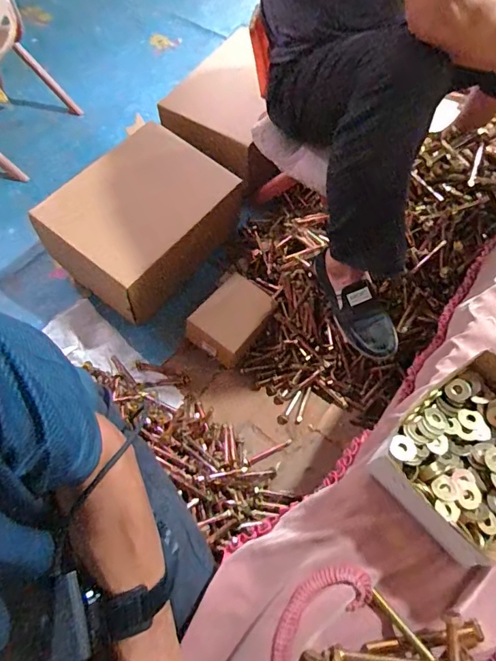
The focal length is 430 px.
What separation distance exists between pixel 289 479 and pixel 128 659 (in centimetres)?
60.1

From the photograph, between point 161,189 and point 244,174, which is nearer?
point 161,189

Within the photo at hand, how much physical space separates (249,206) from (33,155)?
672 millimetres

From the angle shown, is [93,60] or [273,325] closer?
[273,325]

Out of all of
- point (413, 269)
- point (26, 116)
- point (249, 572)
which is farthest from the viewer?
point (26, 116)

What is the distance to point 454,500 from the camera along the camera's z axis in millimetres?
415

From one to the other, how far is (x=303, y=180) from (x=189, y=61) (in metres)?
0.886

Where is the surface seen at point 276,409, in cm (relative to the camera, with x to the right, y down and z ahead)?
(6.4, 17.8, 98.1)

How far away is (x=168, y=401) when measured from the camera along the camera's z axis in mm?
955

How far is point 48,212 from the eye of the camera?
3.043ft

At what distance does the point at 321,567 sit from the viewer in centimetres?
43.0

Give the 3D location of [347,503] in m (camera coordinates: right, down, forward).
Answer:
(0.106, 0.184, 0.459)

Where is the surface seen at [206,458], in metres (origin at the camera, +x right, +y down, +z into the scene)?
(-0.086, 0.261, 0.883)

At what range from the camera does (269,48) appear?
85.9 centimetres

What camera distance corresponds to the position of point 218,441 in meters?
0.913

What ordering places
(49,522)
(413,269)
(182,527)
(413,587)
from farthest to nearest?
(413,269), (182,527), (413,587), (49,522)

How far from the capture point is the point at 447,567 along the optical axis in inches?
16.53

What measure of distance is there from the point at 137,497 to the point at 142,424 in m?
0.532

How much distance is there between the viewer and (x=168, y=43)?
1.584 metres

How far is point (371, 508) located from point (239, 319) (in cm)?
57.8

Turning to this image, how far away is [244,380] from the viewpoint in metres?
1.003

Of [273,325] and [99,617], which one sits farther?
[273,325]

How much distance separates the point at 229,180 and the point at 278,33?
295 mm
